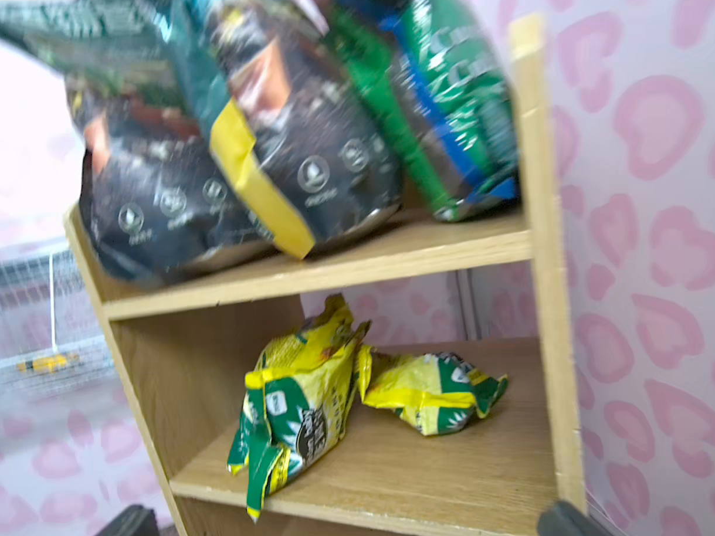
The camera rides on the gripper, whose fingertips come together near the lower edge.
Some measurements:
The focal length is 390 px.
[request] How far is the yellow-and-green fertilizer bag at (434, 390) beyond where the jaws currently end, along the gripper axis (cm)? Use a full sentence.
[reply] The gripper's remaining advance to be level with the yellow-and-green fertilizer bag at (434, 390) is 17.8 cm.
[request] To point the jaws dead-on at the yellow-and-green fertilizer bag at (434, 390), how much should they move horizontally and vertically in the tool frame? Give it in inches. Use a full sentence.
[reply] The in-plane displacement from the gripper axis to the yellow-and-green fertilizer bag at (434, 390) amounts to 2.7 in to the right and 4.0 in down.
